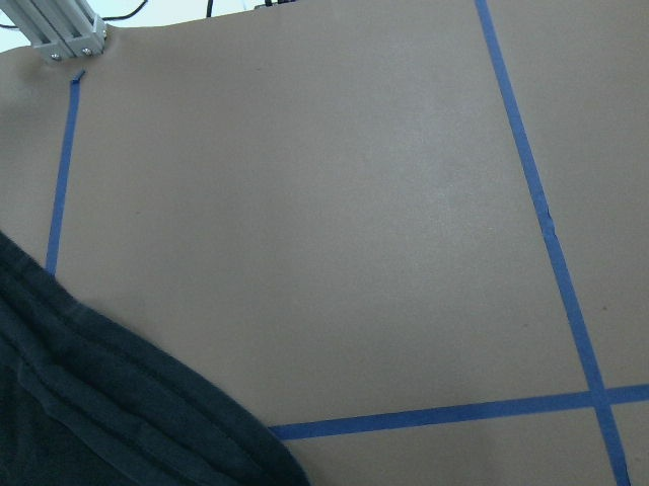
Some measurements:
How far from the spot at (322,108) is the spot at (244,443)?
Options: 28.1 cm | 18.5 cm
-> 28.1 cm
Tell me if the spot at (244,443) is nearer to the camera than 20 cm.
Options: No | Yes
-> No
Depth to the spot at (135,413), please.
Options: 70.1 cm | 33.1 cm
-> 33.1 cm
